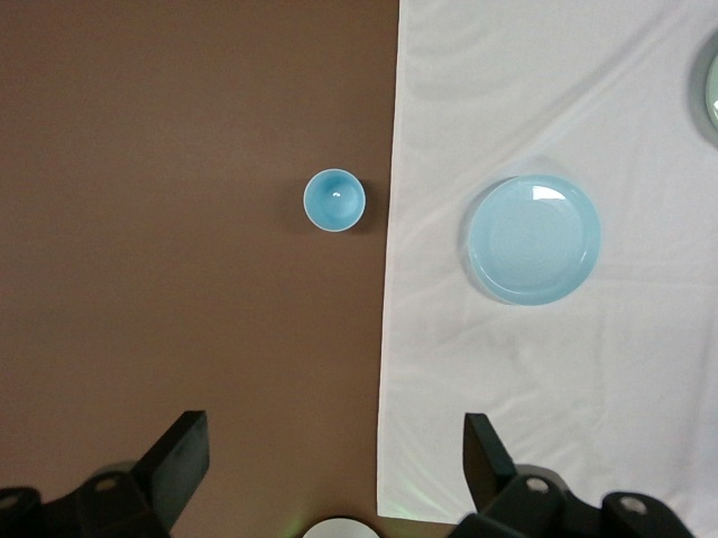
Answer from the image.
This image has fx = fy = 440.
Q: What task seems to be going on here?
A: Possibly setting or clearing a table
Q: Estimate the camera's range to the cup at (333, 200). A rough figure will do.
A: 0.61 m
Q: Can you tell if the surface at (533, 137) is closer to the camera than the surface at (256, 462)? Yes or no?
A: yes
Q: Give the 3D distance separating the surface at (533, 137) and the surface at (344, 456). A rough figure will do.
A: 0.55 m
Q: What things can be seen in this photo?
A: A light blue plate, a small blue cup or bowl, a white cloth, a brown surface, a partly visible pale green item, a white round item and black gripper parts.
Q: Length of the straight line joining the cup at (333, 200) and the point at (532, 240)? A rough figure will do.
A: 0.29 m
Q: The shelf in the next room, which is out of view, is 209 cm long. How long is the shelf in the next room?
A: 209 cm
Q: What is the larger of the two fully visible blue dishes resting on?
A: It is resting on the white cloth.
